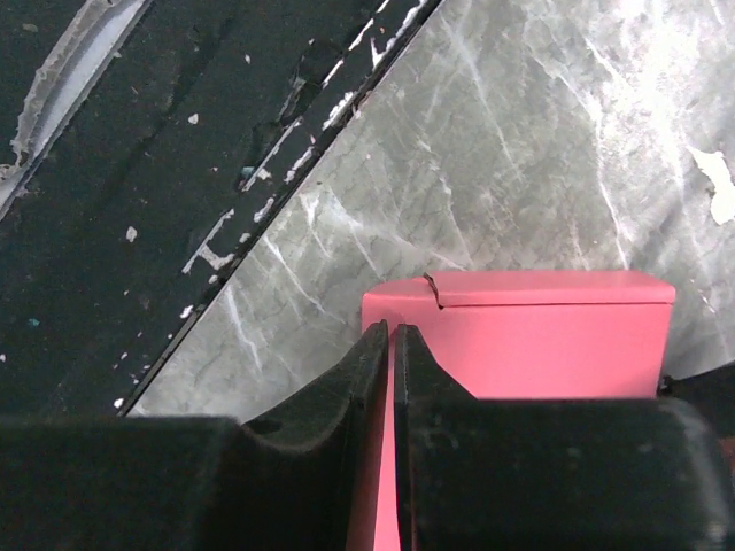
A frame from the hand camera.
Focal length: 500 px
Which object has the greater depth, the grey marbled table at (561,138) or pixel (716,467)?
grey marbled table at (561,138)
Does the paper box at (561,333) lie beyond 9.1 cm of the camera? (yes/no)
yes
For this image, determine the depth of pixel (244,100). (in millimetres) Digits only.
155
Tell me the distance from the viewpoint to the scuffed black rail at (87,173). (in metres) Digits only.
0.157
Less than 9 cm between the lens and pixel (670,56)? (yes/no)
no
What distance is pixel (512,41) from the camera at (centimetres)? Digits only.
15.7
